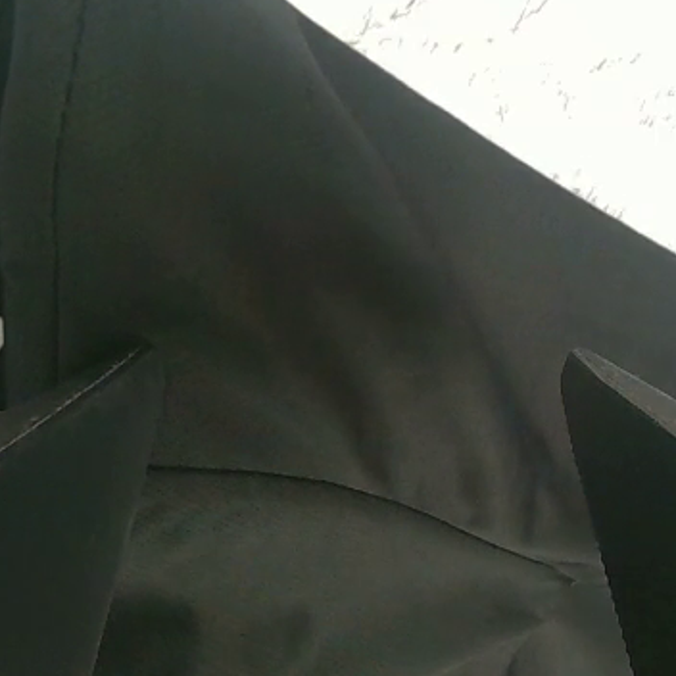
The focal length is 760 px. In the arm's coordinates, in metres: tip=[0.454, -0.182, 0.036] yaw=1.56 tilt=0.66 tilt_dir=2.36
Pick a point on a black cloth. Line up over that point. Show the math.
Black cloth: pixel (104, 144)
Where the gripper would land: (320, 329)
Gap right in the image ≈ -0.039 m
Gap up in the image ≈ 0.045 m
Image right, in the arm's axes = (cos(yaw), sin(yaw)) = (cos(1.56), sin(1.56)) = (0.011, 1.000)
Image up, in the arm's axes = (-sin(yaw), cos(yaw)) = (-1.000, 0.011)
Move = gap right * image right + gap up * image up = -0.039 * (0.011, 1.000) + 0.045 * (-1.000, 0.011) = (-0.045, -0.039) m
New position = tip + move = (0.454, -0.182) + (-0.045, -0.039) = (0.409, -0.221) m
Length of the move = sqrt((-0.045)^2 + (-0.039)^2) = 0.060 m
Lined up already (within 0.02 m)? 0.060 >= 0.02, so no
